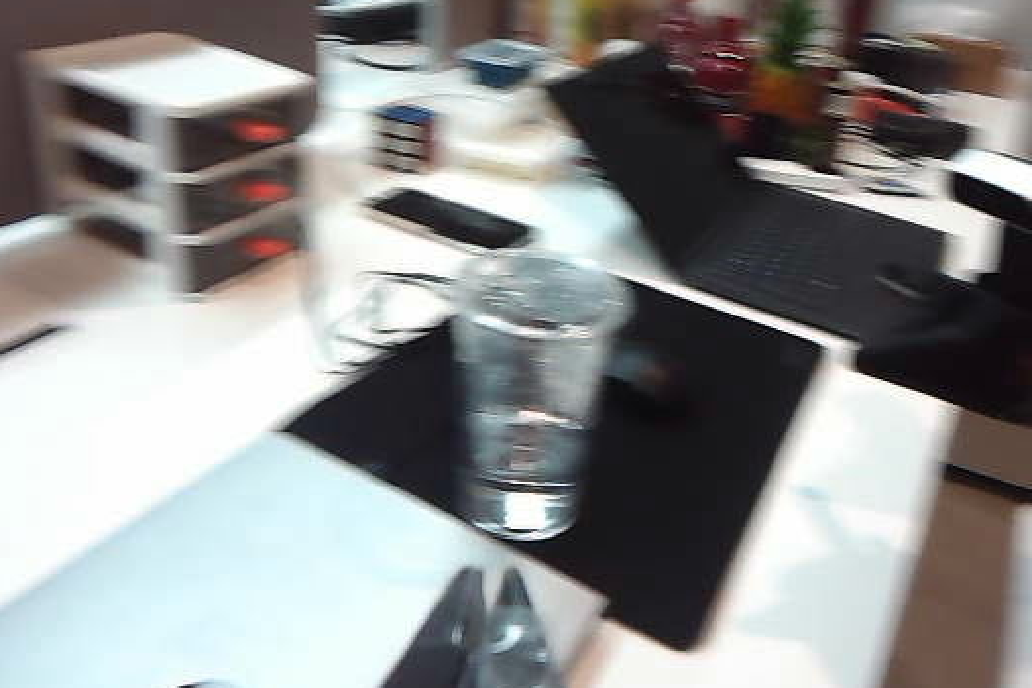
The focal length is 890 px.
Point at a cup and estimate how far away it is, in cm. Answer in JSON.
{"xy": [541, 313], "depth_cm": 44.5}
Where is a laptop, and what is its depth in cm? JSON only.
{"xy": [806, 258], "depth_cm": 88.5}
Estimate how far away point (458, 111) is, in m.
0.999
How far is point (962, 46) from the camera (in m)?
1.667
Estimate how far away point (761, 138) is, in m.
1.134
